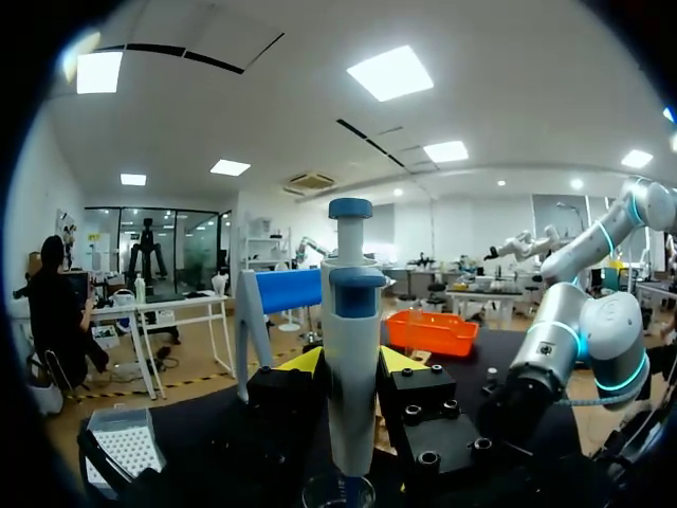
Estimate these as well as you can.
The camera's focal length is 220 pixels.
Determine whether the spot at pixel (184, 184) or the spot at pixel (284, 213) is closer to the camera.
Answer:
The spot at pixel (184, 184) is closer to the camera.
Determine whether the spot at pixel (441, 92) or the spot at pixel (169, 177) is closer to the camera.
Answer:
The spot at pixel (441, 92) is closer to the camera.
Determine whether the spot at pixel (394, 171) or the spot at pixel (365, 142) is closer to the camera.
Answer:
The spot at pixel (365, 142) is closer to the camera.
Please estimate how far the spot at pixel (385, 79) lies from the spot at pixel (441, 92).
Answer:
The distance is about 0.61 m.
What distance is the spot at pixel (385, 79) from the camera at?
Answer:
Approximately 1.44 m.
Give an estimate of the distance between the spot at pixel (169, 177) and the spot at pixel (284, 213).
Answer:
They're about 2.97 m apart.
